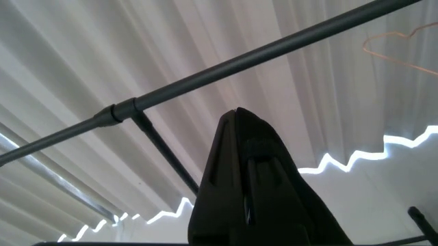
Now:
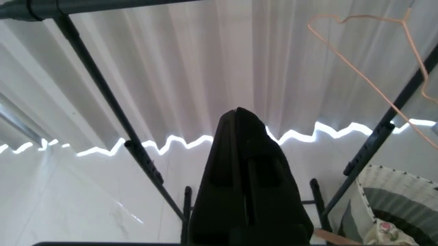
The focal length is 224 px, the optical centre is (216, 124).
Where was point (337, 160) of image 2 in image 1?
[429, 174]
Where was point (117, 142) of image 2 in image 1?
[181, 202]
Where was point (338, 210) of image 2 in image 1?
out of view
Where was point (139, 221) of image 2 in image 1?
out of view
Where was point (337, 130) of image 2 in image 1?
[411, 138]
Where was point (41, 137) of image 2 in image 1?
[113, 213]
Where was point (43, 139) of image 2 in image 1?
[115, 215]
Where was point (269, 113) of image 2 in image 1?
[327, 138]
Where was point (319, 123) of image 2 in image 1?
[387, 136]
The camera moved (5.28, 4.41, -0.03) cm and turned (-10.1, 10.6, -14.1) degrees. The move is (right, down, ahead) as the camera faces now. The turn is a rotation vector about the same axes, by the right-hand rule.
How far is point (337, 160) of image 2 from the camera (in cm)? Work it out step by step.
In image 1: (429, 174)
Lens distortion: small
Without the rotation = (429, 174) rotated by (10.1, -10.6, 14.1) degrees = (345, 167)
Disparity in x = 345 - 337 = 8 px, too small to triangulate
Estimated depth ≈ 131.8 cm
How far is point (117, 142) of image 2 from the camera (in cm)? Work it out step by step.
In image 1: (181, 202)
Lens distortion: small
Without the rotation = (181, 202) rotated by (10.1, -10.6, 14.1) degrees = (126, 147)
Disparity in x = 126 - 117 = 9 px, too small to triangulate
Estimated depth ≈ 151.9 cm
